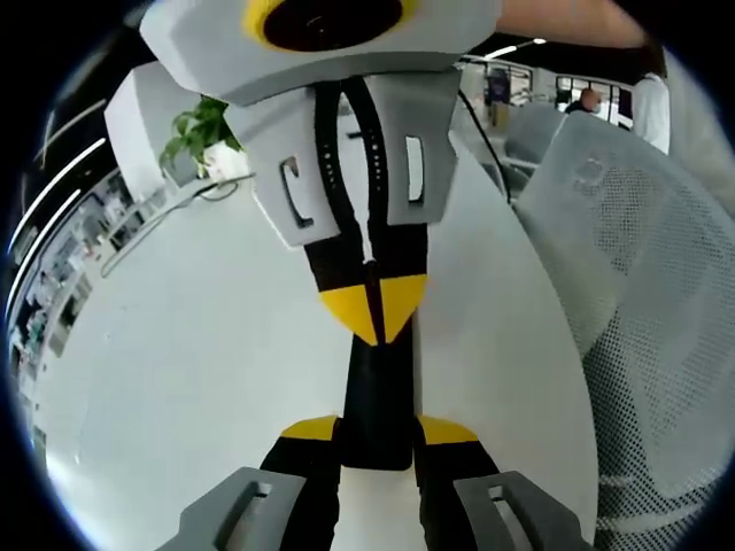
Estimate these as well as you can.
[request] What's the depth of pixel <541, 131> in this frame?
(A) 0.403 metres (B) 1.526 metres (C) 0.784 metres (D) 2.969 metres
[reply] (C) 0.784 metres
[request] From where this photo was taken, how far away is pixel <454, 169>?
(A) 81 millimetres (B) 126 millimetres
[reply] (A) 81 millimetres
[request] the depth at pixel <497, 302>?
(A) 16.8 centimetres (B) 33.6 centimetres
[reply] (A) 16.8 centimetres
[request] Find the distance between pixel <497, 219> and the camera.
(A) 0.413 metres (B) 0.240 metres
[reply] (B) 0.240 metres
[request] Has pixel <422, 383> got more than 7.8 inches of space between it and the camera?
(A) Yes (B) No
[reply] (B) No
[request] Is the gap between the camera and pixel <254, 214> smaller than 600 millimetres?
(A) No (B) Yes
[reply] (B) Yes
